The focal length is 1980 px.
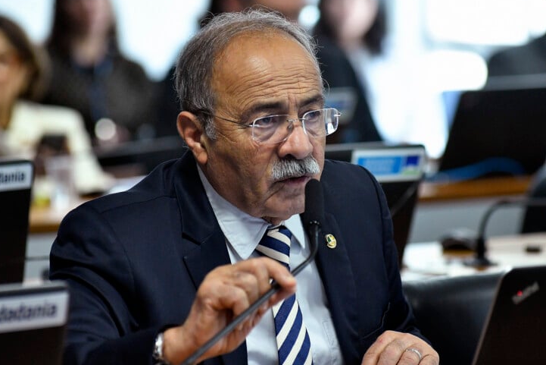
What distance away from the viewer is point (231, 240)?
3360mm

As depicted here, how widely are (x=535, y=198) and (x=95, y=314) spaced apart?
3139 mm

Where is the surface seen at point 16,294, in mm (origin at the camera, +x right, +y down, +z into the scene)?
(-276, 119, 2131)

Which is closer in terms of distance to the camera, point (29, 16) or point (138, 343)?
point (138, 343)

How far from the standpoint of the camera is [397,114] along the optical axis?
14.8m

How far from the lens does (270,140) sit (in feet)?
10.8

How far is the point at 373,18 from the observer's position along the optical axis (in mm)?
12251

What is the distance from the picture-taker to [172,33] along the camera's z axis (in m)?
14.8

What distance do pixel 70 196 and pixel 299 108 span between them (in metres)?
4.12

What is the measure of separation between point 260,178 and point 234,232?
0.39 ft

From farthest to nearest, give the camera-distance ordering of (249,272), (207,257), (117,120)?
(117,120), (207,257), (249,272)

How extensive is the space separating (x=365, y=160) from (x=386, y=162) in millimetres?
101

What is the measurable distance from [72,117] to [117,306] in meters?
5.98

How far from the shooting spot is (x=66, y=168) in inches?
290

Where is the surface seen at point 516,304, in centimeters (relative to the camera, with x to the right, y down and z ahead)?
(29, 14, 232)

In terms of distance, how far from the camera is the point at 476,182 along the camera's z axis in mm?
7687

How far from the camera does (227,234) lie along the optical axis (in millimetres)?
3375

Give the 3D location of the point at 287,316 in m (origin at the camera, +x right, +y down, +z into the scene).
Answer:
(0.02, 0.22, 3.27)

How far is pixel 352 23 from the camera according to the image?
12.1 metres

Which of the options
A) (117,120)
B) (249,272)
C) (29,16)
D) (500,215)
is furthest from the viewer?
(29,16)

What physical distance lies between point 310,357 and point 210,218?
0.97ft

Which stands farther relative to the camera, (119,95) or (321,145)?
(119,95)

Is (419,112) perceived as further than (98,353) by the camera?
Yes
